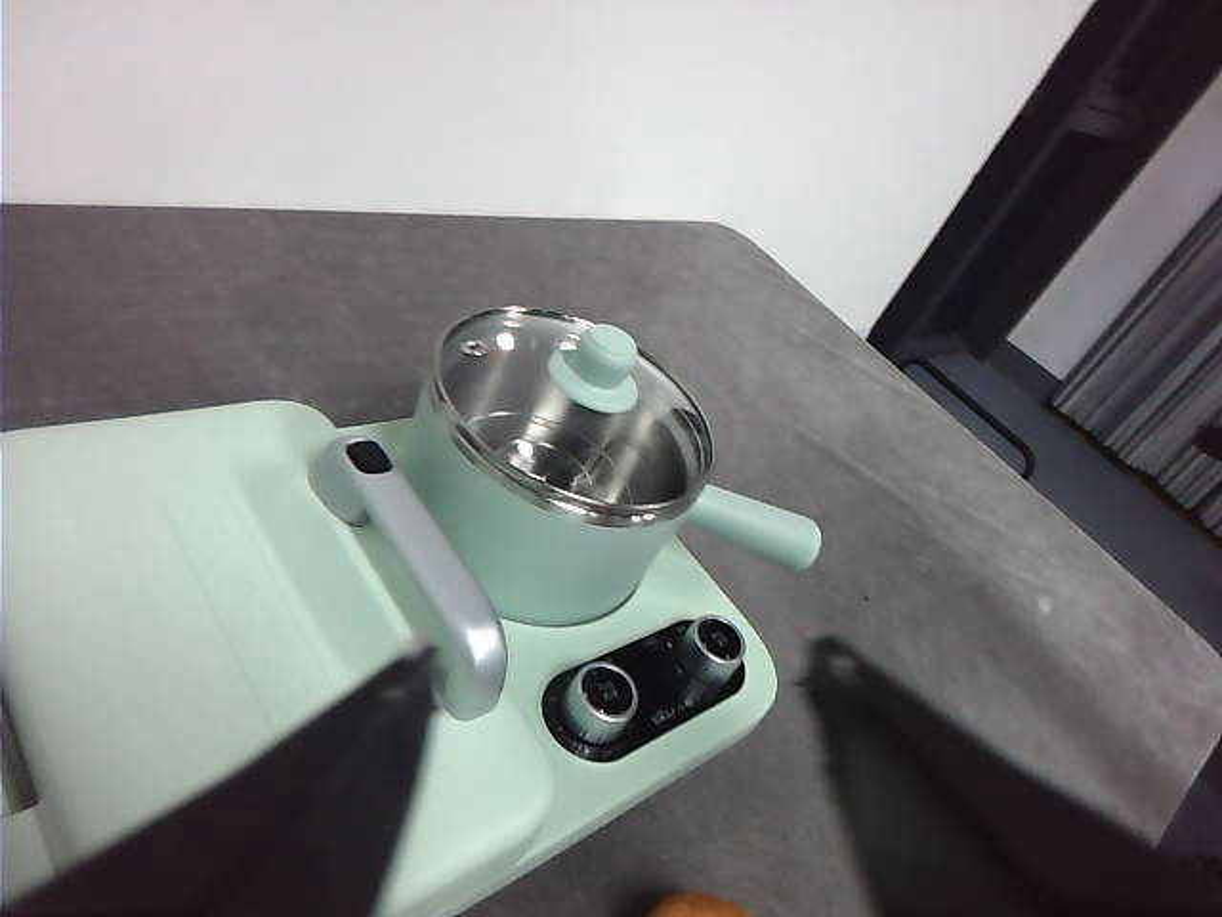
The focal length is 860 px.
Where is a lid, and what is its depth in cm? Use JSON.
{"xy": [548, 396], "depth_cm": 43.4}
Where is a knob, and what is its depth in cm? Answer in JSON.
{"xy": [600, 696], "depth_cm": 40.7}
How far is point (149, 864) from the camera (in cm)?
7.2
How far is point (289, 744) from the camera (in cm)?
9.2
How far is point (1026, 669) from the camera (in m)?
0.69
